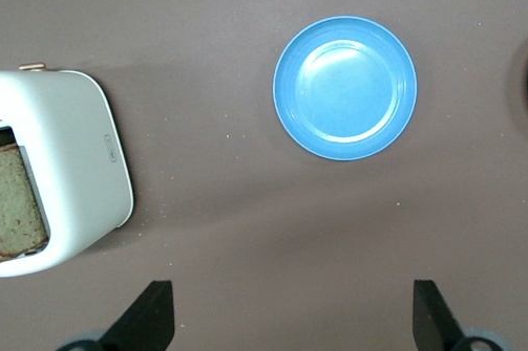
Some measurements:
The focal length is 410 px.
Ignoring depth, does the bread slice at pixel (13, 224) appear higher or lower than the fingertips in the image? In the image, the bread slice at pixel (13, 224) appears higher than the fingertips.
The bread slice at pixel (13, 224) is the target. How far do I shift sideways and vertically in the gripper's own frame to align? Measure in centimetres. The sideways and vertical offset from the gripper's axis to the bread slice at pixel (13, 224) is 30.3 cm left and 5.0 cm down.
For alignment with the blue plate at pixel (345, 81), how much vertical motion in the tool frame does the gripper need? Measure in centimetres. Just 10.2 cm up.
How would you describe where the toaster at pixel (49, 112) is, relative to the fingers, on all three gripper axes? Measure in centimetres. I'd say 28.4 cm left, 6.3 cm up and 28.1 cm forward.
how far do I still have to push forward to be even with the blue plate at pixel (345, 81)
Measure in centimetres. Roughly 41.9 cm ahead of the tips.
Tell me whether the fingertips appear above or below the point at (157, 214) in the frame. In the frame, the fingertips are below the point at (157, 214).
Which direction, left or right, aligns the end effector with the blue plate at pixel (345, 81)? Easy: right.
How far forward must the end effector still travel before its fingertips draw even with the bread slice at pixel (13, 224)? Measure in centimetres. That'd be 24.2 cm.
